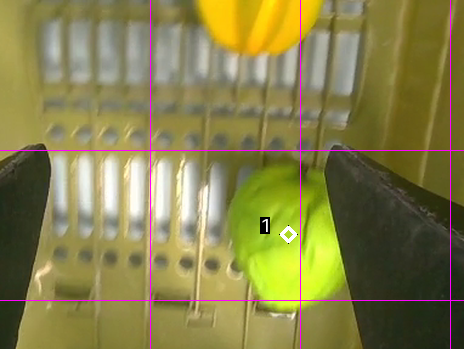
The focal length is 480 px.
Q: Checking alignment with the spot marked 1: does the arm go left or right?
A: Right.
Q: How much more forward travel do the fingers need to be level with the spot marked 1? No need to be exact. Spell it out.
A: Three centimetres.
